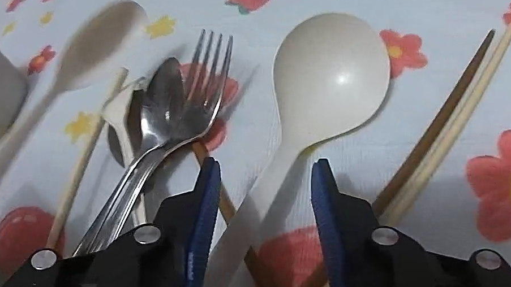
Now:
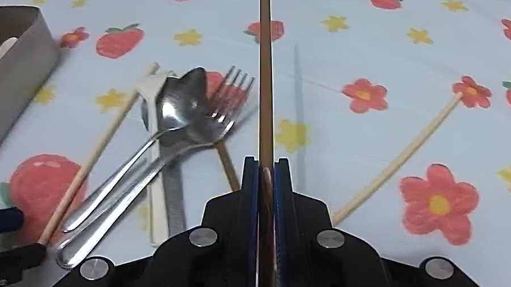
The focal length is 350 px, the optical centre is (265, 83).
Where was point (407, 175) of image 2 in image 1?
[474, 155]
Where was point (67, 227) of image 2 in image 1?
out of view
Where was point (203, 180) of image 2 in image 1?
hidden
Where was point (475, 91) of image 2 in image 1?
out of view
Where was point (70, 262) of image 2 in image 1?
out of view
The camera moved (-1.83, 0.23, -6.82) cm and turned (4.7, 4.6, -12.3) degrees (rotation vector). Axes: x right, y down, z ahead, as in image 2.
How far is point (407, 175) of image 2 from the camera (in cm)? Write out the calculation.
Same point in image 1: (474, 155)
Lens distortion: too large to triangulate
Depth by eye ≈ 20.5 cm
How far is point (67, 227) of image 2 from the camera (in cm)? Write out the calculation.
Same point in image 1: out of view, so can't triangulate
Depth by eye ≈ 18.4 cm
